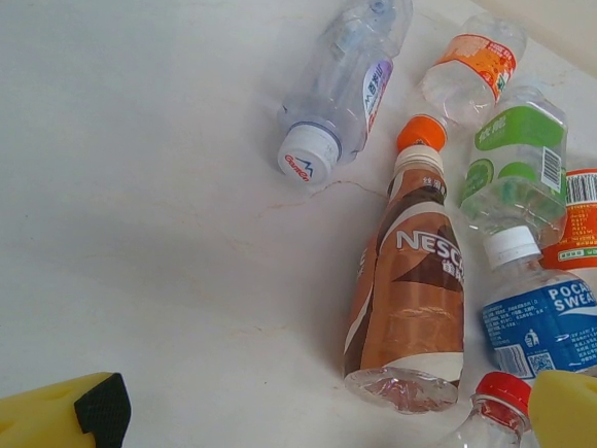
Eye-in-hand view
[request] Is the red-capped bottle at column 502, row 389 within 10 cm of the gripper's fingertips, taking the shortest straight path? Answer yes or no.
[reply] no
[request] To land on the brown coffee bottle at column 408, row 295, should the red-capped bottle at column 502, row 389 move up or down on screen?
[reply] up
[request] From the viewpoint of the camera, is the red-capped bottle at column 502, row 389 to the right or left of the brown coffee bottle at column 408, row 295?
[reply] right
